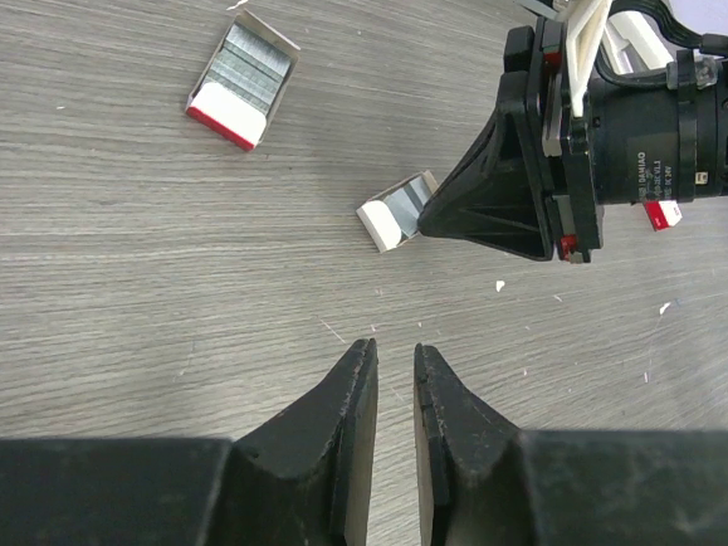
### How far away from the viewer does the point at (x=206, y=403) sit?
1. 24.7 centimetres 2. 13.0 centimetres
1.

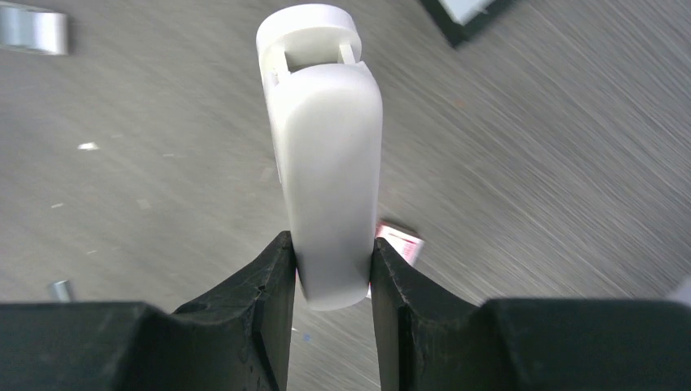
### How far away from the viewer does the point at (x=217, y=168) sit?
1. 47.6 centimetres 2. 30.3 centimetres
2.

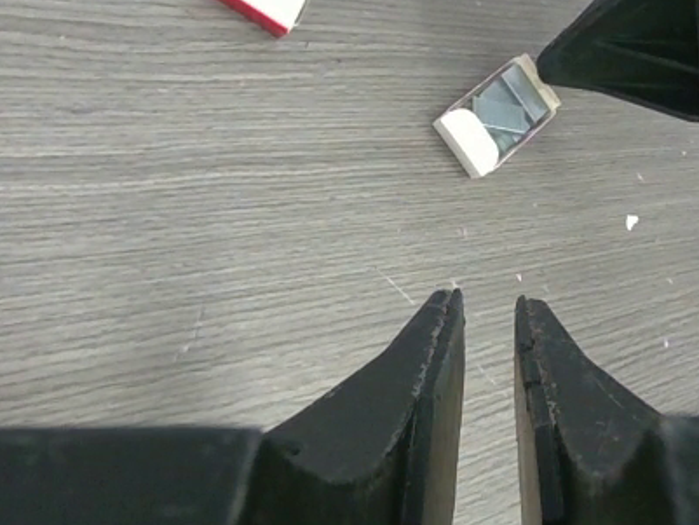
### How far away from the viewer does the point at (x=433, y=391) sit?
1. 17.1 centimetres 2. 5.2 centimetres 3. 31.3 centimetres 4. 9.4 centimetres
4.

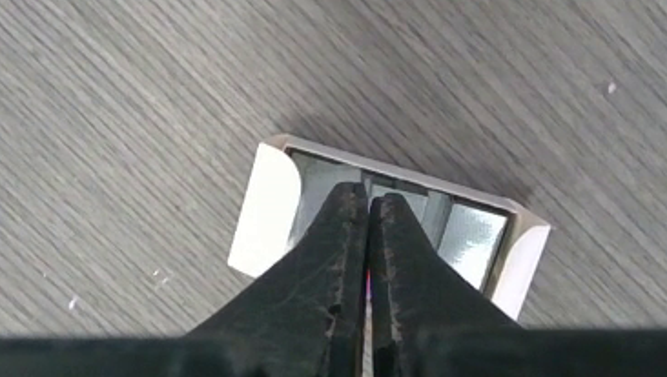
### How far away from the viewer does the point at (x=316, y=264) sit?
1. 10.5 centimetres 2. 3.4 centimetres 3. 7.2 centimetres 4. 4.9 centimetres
1.

